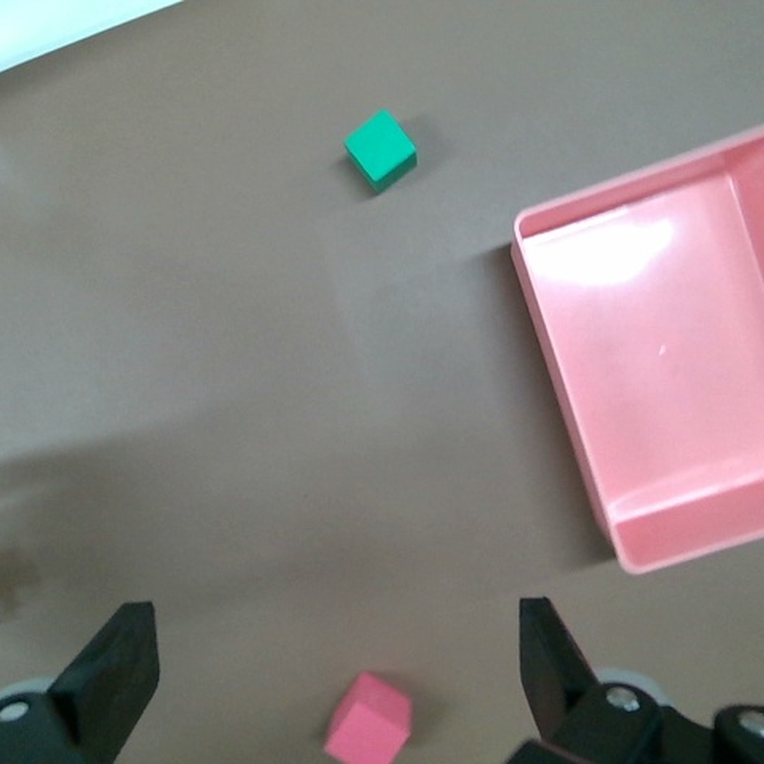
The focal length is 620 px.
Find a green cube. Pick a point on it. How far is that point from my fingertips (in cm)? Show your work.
Where the fingertips would meet: pixel (339, 608), depth: about 16.4 cm
Green cube: pixel (381, 147), depth: about 56.2 cm
Ahead = object depth - fingertip depth = 56.2 - 16.4 = 39.8 cm
Right of the fingertips: about 1.2 cm
Down from the fingertips: about -27.7 cm
Straight-line distance = sqrt(ahead^2 + right^2 + down^2) = sqrt(39.8^2 + 1.2^2 + (-27.7)^2) = 48.5 cm
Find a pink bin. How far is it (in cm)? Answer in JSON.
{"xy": [699, 327], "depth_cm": 59.5}
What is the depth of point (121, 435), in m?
0.650
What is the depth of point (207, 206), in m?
0.627
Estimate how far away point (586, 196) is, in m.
0.499
